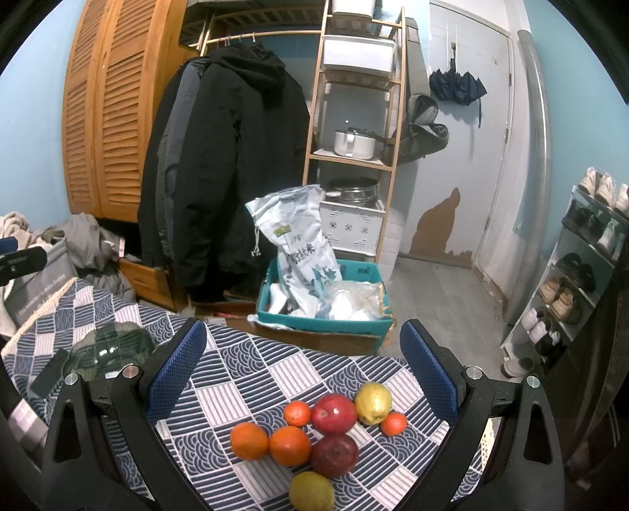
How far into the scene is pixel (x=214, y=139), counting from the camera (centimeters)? Approximately 56.1 cm.
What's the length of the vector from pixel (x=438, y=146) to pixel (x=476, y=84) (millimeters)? Approximately 858 mm.
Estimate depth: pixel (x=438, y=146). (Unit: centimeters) Approximately 66.6 cm.
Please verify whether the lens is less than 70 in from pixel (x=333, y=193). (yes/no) Yes.
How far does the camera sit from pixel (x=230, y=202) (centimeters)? Approximately 66.6 cm.
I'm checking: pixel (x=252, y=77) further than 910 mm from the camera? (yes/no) No.
